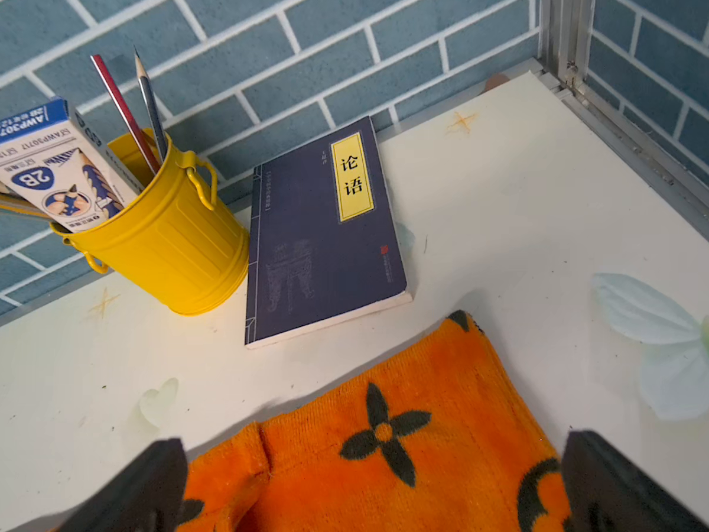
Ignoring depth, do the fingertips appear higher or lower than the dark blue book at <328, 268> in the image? lower
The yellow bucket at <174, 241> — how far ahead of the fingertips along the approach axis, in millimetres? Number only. 191
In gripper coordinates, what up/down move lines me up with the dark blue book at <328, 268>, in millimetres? 83 down
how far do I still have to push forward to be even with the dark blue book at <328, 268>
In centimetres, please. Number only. 20.3
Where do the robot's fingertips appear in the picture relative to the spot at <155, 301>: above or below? below
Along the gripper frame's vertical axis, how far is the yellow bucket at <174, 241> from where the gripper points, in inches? 2.2 down
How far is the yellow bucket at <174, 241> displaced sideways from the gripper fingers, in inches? 5.5 to the left
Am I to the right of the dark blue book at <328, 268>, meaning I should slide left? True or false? true
